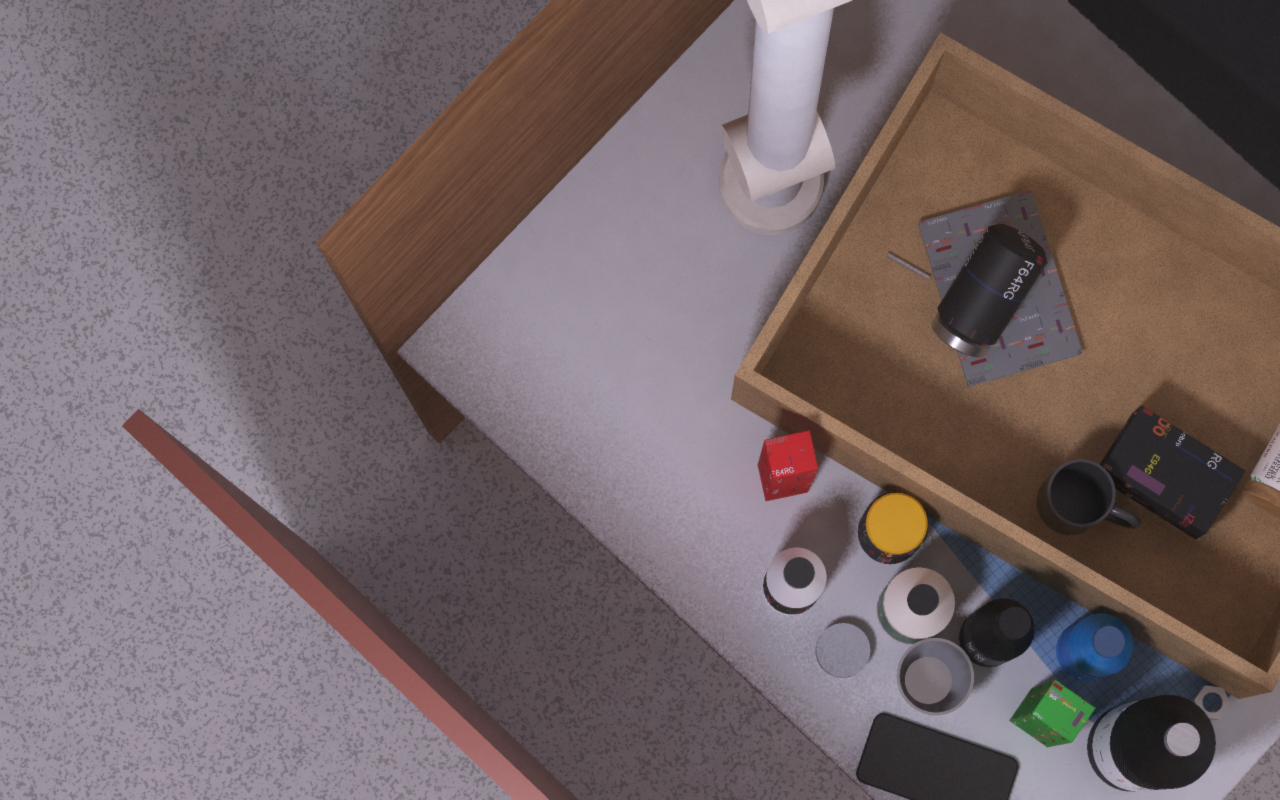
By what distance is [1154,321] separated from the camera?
10.166 feet

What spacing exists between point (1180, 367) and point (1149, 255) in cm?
12.1

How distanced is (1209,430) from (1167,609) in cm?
19.0

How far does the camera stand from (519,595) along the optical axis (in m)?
3.774

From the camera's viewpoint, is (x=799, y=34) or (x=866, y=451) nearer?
(x=799, y=34)

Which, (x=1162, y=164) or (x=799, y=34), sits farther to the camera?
(x=1162, y=164)

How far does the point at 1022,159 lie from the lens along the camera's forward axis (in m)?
3.123

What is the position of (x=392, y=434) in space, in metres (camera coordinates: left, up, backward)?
(0.314, -0.044, -3.804)

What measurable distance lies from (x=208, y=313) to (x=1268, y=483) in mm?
1446

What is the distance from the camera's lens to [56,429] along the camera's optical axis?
149.90 inches

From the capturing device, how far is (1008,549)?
9.776 feet

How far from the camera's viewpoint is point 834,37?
3.146 metres

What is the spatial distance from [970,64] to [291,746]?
133.4 centimetres

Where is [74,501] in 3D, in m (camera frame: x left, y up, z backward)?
(0.716, -0.128, -3.795)

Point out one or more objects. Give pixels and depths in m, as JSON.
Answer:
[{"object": "jar", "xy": [988, 290], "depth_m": 3.000}]

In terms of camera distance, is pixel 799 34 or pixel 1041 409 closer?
pixel 799 34

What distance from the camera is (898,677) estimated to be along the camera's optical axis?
2970 mm

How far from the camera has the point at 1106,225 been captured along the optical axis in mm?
3113
